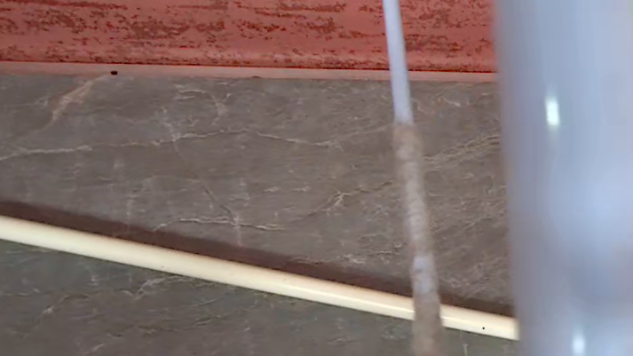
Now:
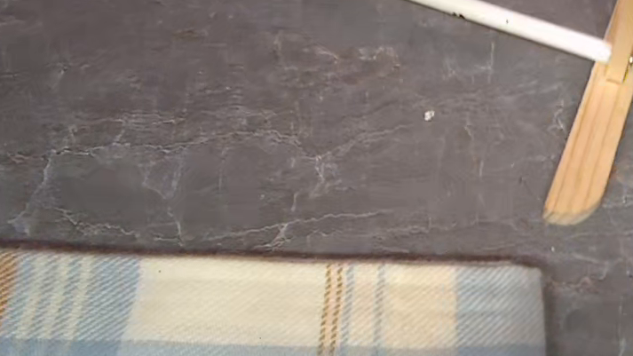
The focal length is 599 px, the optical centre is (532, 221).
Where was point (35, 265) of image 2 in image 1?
out of view
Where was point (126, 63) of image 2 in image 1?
out of view
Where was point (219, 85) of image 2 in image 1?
out of view
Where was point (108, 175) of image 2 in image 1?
out of view
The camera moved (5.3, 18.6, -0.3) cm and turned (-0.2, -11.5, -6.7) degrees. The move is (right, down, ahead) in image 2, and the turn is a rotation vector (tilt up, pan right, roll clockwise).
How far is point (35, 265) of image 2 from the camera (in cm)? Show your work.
In image 1: out of view, so can't triangulate
Estimated depth: about 28.3 cm
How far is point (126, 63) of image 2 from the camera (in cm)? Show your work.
In image 1: out of view, so can't triangulate
Estimated depth: about 37.0 cm
